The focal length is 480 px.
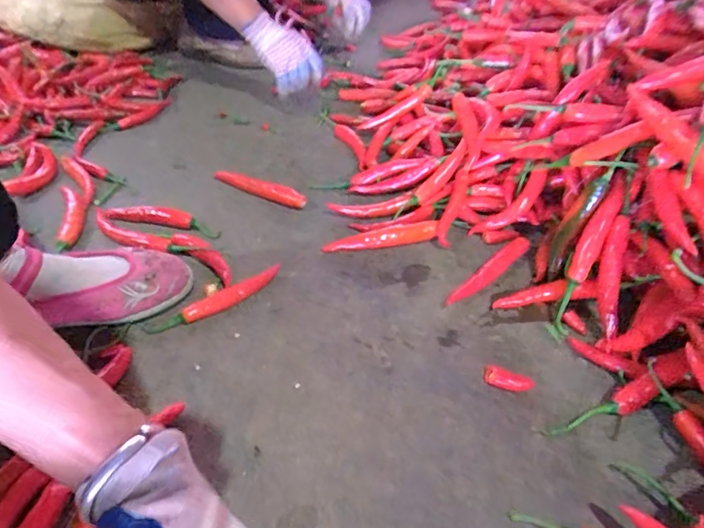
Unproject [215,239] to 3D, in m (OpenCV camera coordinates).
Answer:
(-0.166, -0.030, 0.584)

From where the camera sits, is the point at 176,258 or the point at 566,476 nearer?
the point at 566,476

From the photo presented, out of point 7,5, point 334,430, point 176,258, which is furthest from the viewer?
point 7,5

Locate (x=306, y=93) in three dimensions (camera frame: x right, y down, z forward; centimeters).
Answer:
(-8.0, -30.0, 84.6)

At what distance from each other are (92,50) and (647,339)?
1038 millimetres

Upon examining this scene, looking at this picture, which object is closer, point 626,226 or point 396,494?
point 396,494

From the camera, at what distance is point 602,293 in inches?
19.01

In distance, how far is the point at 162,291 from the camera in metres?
0.48

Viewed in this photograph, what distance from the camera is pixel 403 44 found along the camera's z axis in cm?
105.6

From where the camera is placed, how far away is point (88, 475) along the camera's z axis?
0.880ft

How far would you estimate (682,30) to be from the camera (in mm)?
507

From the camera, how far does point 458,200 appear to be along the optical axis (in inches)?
23.98

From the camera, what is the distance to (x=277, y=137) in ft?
2.49

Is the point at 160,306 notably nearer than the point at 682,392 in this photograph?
No

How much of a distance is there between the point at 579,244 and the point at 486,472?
245 millimetres

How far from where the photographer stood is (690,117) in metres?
0.41

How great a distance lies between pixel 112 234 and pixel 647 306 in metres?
0.58

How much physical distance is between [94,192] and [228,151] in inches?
7.76

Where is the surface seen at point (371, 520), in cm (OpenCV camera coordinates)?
(1.4, 18.4, 34.4)

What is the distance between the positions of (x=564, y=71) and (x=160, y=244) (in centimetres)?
54.5

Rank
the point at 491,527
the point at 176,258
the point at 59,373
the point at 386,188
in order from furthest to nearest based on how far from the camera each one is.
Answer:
the point at 386,188, the point at 176,258, the point at 491,527, the point at 59,373

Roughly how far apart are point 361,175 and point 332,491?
413 mm

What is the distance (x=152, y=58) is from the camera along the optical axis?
40.57 inches
